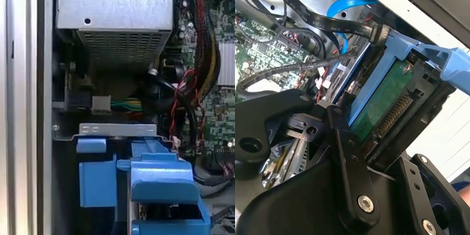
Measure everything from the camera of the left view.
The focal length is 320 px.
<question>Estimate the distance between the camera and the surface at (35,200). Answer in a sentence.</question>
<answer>It's roughly 33.3 centimeters from the lens.</answer>
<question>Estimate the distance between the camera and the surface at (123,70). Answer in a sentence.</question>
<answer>It's roughly 29.2 centimeters from the lens.</answer>
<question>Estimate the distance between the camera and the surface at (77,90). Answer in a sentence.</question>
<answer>It's roughly 20.6 centimeters from the lens.</answer>
